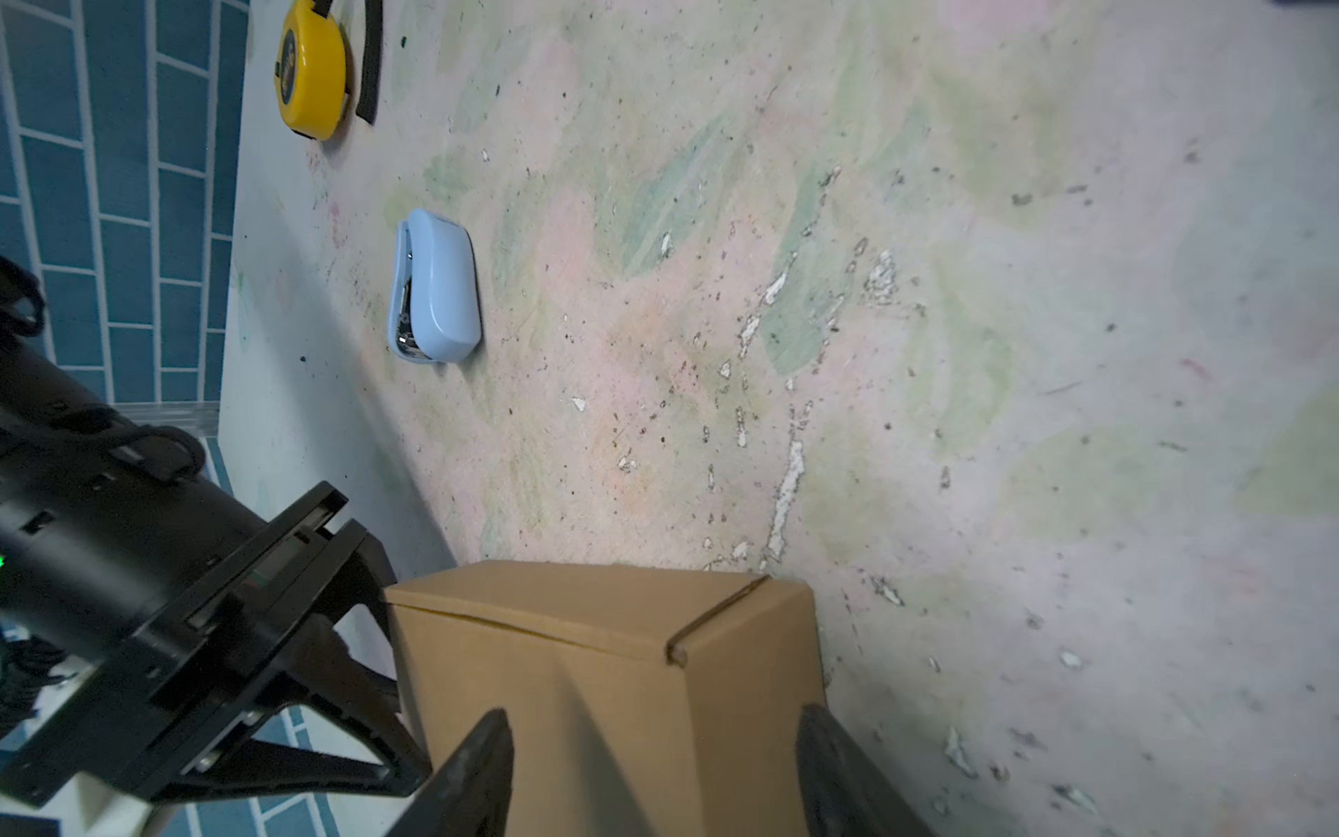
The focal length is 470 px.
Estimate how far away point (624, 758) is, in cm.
10.6
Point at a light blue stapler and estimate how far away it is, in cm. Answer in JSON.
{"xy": [434, 290], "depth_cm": 19.9}
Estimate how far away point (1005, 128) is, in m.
0.10
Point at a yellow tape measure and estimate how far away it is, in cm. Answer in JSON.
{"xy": [311, 68], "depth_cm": 25.7}
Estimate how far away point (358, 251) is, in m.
0.29
